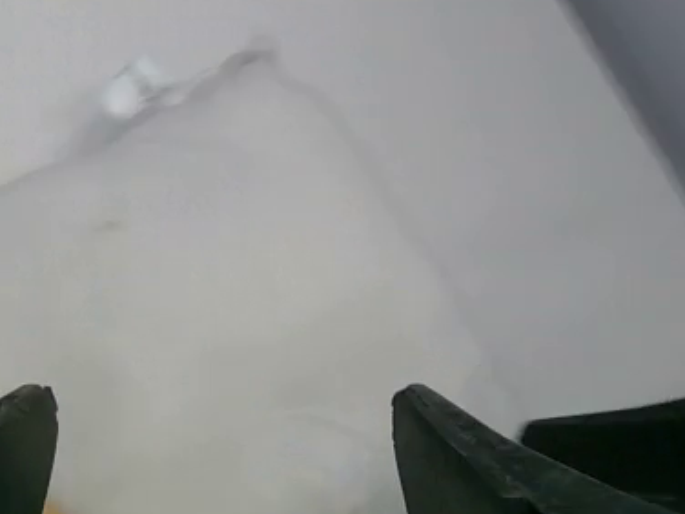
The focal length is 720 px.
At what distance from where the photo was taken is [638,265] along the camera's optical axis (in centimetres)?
68.4

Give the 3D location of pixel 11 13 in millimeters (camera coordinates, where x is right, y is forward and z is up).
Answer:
(-253, 532, 187)

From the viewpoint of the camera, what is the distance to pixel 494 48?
74.4cm

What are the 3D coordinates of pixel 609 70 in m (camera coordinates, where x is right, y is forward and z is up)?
(0.279, 0.809, 0.196)

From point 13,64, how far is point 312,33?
10.28 inches

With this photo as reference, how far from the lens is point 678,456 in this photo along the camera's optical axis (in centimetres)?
25.0

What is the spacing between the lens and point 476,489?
10.2 centimetres

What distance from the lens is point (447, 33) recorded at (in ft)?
2.376

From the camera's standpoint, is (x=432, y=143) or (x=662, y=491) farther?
(x=432, y=143)

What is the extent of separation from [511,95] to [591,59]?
0.140 metres

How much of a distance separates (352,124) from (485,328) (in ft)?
0.663

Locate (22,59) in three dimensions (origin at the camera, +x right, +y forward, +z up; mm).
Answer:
(-238, 516, 148)

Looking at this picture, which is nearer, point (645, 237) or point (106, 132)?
point (106, 132)

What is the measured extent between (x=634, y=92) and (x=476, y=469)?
30.42 inches

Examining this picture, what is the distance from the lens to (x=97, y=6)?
1.867ft

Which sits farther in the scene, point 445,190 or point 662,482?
point 445,190

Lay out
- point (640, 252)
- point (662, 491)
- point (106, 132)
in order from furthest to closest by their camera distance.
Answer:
point (640, 252)
point (106, 132)
point (662, 491)

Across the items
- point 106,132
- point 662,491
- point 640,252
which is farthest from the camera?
point 640,252

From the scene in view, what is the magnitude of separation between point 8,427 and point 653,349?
61.9 centimetres

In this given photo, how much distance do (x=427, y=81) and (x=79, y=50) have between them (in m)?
0.312

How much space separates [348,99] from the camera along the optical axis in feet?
2.069

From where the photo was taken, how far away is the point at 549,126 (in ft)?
2.368

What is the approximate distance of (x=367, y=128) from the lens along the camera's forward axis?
624mm
